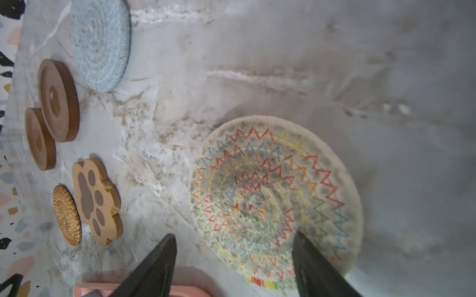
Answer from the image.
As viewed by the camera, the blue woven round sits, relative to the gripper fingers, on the left.
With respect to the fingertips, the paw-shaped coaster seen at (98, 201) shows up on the left side of the frame.
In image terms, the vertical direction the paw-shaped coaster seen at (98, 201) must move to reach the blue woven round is up.
